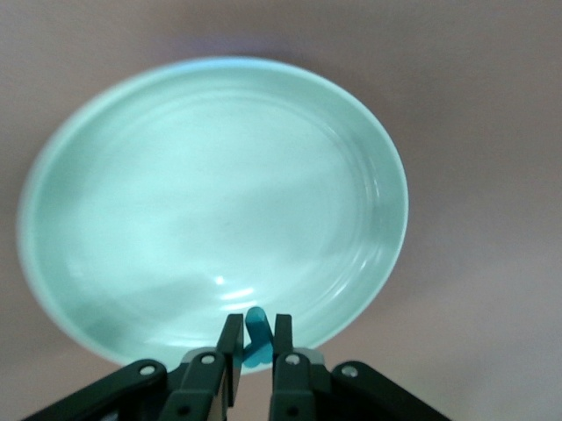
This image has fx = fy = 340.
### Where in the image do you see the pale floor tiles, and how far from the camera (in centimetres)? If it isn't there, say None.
None

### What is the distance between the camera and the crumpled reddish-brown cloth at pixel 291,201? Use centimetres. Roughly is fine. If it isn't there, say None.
None

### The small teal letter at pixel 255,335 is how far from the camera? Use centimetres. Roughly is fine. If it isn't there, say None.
15

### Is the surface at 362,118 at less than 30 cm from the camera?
yes

